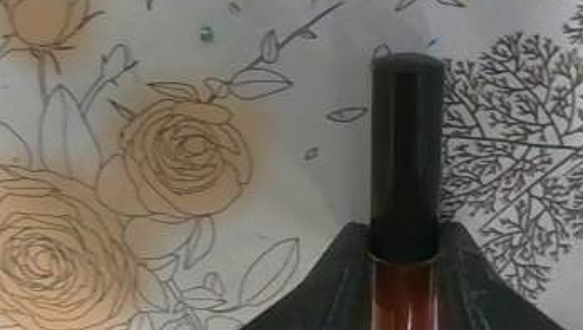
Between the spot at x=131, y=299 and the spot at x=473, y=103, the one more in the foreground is the spot at x=473, y=103.
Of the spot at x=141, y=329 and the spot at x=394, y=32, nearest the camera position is the spot at x=394, y=32.
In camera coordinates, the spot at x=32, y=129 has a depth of 156 mm.
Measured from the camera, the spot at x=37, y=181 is 161 mm away.
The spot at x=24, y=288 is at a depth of 171 mm.
